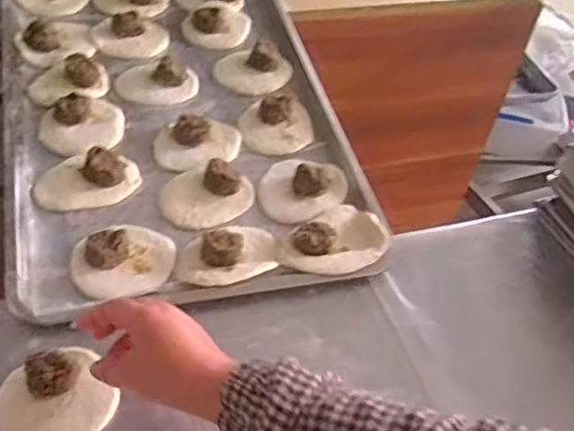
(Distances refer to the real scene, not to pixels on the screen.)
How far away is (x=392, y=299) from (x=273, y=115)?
0.29 metres

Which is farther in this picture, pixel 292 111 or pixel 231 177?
pixel 292 111

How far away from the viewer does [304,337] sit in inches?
23.58

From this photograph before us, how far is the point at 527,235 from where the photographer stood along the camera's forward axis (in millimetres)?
747

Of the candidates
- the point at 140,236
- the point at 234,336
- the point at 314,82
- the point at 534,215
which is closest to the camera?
the point at 234,336

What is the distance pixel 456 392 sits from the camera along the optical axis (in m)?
0.59

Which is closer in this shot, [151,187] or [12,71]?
[151,187]

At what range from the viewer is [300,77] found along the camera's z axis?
2.928ft

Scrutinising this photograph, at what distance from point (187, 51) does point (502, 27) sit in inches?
22.68

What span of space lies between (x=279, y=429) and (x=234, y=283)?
0.25 m

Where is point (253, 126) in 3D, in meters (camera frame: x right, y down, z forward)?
(-0.043, -0.112, 0.798)

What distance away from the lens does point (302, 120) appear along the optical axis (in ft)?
2.66

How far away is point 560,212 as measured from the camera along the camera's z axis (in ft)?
2.49

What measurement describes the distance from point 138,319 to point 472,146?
0.99 m

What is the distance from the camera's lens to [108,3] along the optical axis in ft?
3.02

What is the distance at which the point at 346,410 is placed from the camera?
14.55 inches

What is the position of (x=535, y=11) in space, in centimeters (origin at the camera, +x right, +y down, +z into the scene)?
(42.5, -34.9, 112.0)

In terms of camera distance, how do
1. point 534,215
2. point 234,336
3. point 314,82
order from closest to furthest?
1. point 234,336
2. point 534,215
3. point 314,82

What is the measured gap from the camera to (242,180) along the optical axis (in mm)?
724

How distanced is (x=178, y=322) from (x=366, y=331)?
0.21 m

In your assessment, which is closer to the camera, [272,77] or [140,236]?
[140,236]

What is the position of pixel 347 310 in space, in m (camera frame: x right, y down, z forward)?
(0.060, 0.094, 0.629)

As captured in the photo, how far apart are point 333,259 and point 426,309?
107mm
